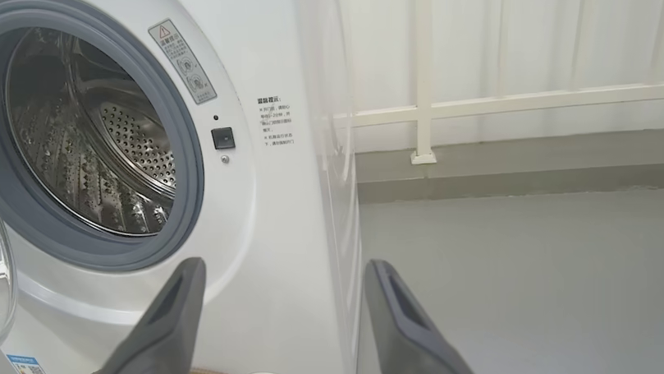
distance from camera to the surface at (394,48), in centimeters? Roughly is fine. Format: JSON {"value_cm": 109}
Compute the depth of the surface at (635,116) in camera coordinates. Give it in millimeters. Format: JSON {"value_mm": 1202}
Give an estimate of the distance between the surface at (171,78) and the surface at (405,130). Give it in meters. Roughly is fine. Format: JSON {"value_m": 0.92}
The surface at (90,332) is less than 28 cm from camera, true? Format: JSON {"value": false}
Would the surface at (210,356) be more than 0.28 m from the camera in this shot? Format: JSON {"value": true}
